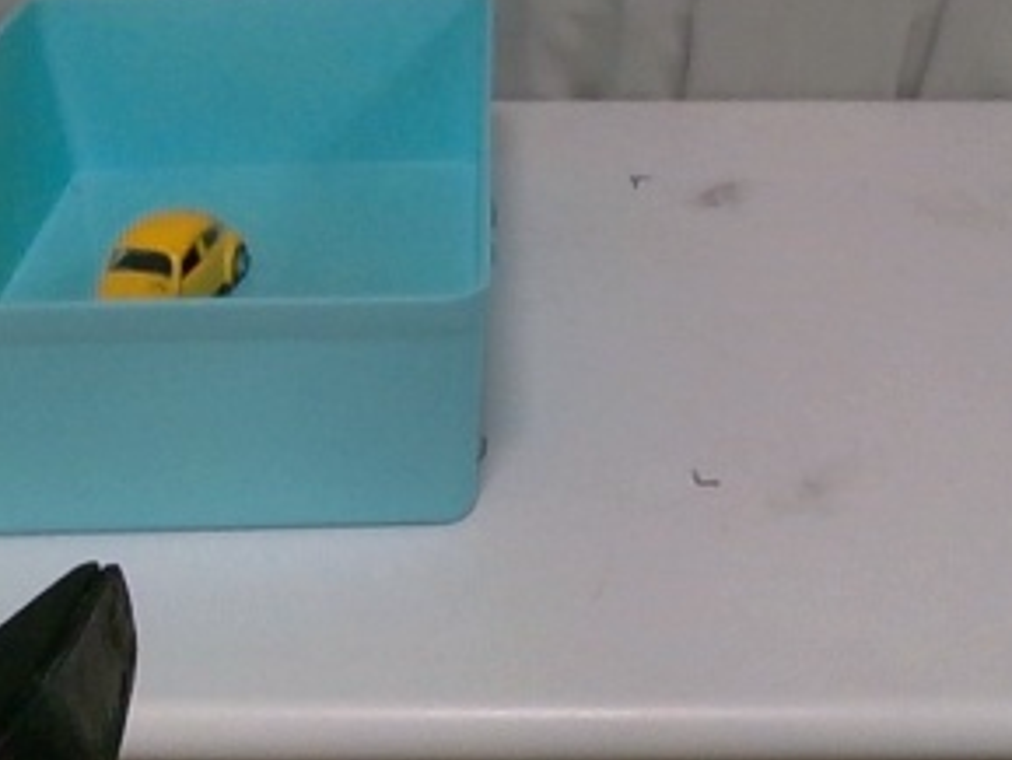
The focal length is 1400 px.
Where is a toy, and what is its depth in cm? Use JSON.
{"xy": [176, 250], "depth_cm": 59.1}
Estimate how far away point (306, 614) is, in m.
0.460
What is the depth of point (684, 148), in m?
0.803
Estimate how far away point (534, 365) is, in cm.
59.1
